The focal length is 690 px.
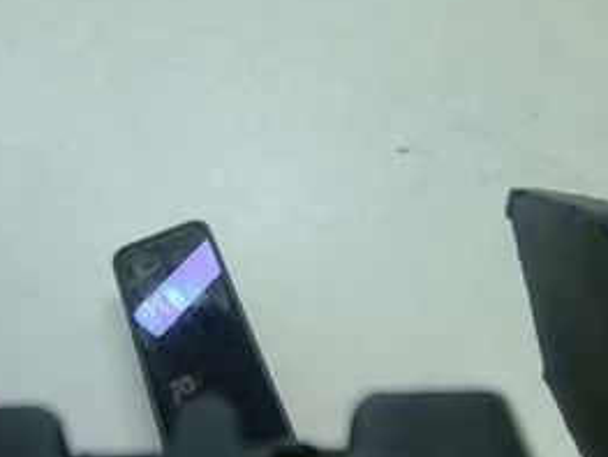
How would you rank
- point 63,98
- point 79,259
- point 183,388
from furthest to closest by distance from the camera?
point 63,98 > point 79,259 > point 183,388

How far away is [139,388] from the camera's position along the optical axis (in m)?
0.17

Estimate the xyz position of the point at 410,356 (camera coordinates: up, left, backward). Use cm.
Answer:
(-3.1, -2.6, -17.0)

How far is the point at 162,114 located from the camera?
232 millimetres

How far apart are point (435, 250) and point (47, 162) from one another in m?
0.13

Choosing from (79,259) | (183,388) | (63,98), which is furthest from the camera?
(63,98)

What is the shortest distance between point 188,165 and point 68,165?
0.137 feet

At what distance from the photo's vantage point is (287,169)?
212 mm

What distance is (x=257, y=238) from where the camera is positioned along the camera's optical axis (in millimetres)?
196

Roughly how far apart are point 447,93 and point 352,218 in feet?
0.19

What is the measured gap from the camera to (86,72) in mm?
251

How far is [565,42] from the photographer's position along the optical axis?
0.770 feet

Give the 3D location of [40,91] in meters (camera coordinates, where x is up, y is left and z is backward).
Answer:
(0.051, 0.098, -0.247)

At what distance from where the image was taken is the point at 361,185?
20.5 centimetres

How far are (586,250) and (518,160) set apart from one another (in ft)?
0.37

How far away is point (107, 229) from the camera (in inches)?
8.02

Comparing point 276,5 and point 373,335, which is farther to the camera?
point 276,5

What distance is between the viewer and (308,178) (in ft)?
0.68

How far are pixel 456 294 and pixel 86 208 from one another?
11.3 centimetres

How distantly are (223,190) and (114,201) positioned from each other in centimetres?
3.5

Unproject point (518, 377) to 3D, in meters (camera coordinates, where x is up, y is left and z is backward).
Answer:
(-0.035, -0.049, -0.165)

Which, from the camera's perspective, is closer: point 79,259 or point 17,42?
point 79,259
